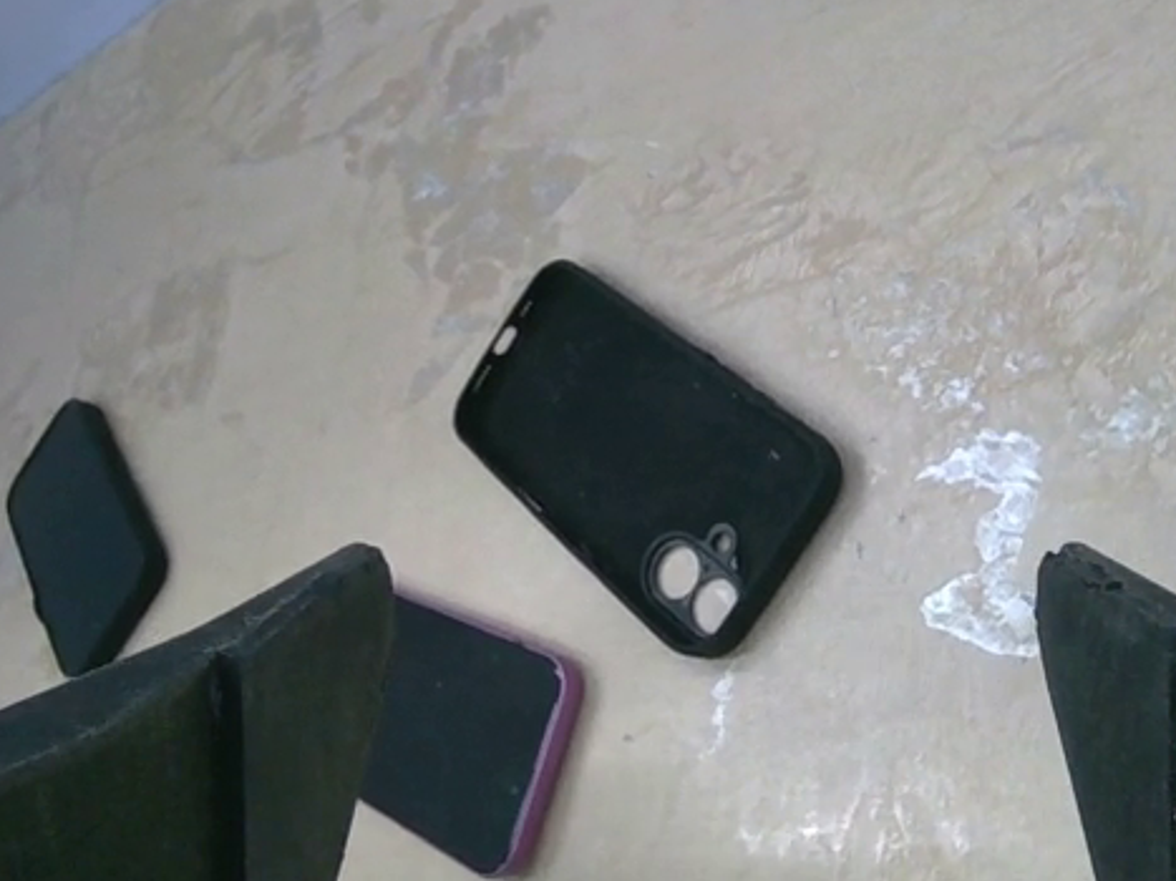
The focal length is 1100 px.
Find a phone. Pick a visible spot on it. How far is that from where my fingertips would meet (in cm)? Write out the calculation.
Where the fingertips would meet: pixel (713, 568), depth ≈ 15.0 cm
Phone: pixel (479, 713), depth ≈ 35.3 cm
Ahead = object depth - fingertip depth = 35.3 - 15.0 = 20.3 cm
Right of the fingertips ≈ -7.8 cm
Down from the fingertips ≈ 6.8 cm
Distance = √(ahead² + right² + down²) = √(20.3² + (-7.8)² + 6.8²) = 22.8 cm
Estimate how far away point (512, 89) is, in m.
0.45
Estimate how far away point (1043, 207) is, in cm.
29.8
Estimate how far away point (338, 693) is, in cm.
12.9
